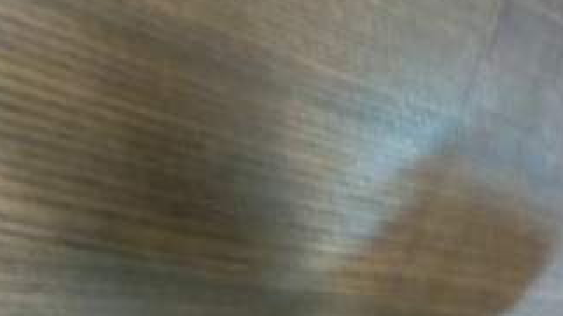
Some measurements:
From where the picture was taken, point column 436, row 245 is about 195 mm away.
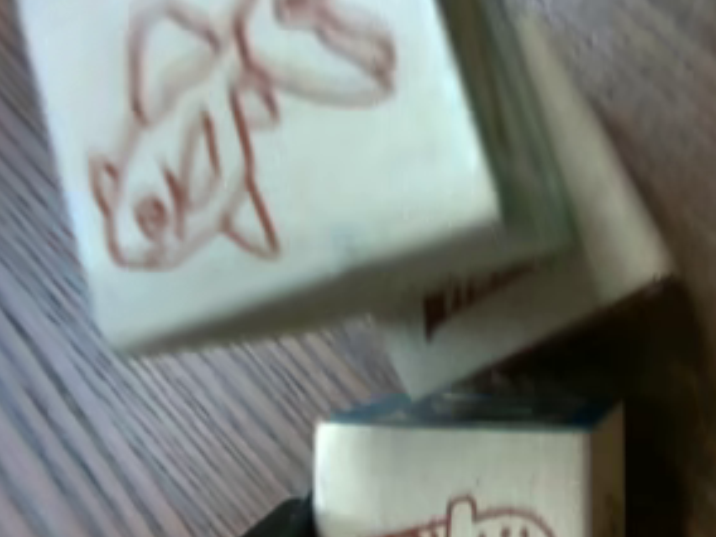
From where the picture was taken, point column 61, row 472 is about 142 mm away.
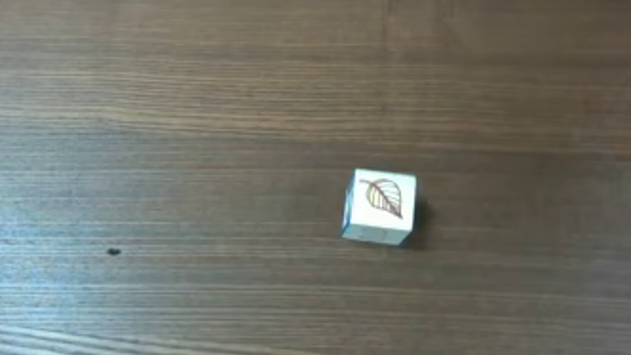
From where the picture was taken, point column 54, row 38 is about 370 mm away.
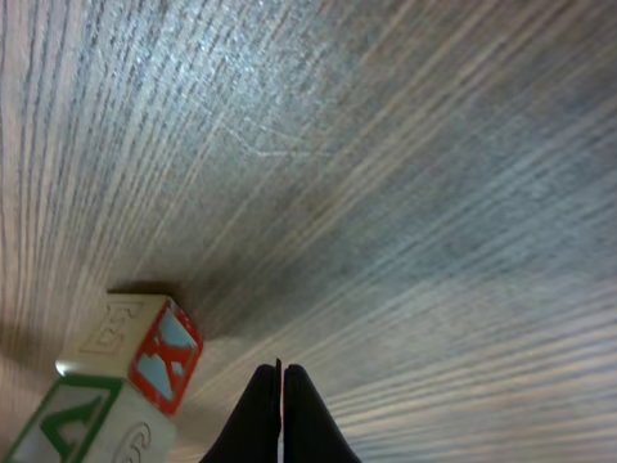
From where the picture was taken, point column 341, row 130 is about 79 mm away.
